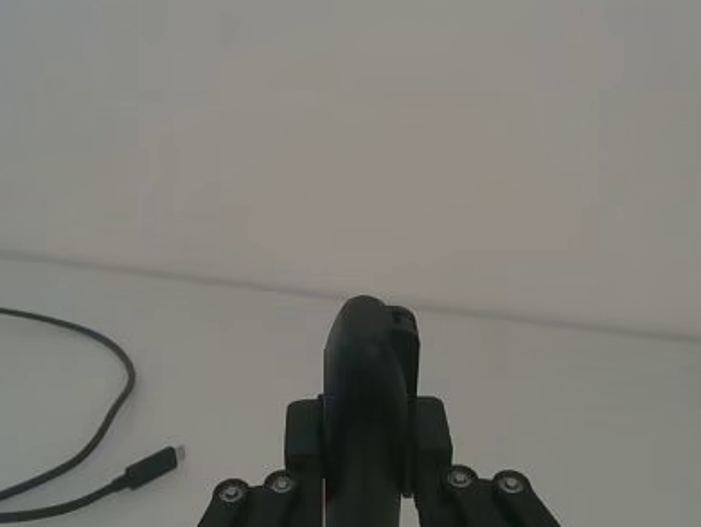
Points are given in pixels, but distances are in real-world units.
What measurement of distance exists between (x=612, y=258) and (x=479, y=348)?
0.13 meters

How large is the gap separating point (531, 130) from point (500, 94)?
0.03 meters

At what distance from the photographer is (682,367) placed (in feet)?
1.63

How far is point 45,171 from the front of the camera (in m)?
0.62

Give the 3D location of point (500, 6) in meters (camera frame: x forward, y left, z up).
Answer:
(0.483, -0.101, 0.173)

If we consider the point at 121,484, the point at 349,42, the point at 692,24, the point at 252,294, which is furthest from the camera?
the point at 252,294

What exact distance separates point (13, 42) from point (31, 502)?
38.7 centimetres

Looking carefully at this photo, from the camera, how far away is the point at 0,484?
370 mm

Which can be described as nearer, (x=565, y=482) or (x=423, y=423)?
(x=423, y=423)

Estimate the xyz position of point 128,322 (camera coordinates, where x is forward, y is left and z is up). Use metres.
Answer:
(0.520, 0.165, -0.044)

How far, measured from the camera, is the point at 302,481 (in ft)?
0.50

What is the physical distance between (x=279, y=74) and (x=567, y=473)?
344 mm

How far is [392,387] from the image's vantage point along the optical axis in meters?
0.16

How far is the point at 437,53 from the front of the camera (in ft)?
1.66

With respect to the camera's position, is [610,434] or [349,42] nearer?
[610,434]

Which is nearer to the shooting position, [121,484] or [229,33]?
[121,484]

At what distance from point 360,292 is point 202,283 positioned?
13.1cm

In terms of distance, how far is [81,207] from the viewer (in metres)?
0.62

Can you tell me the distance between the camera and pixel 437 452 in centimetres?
15.7

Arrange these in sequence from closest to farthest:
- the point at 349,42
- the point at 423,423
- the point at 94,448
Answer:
the point at 423,423
the point at 94,448
the point at 349,42

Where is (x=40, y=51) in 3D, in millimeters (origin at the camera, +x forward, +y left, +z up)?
(572, 252, 172)

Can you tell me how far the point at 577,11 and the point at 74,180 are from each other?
0.43 metres

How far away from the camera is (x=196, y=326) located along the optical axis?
0.52 m
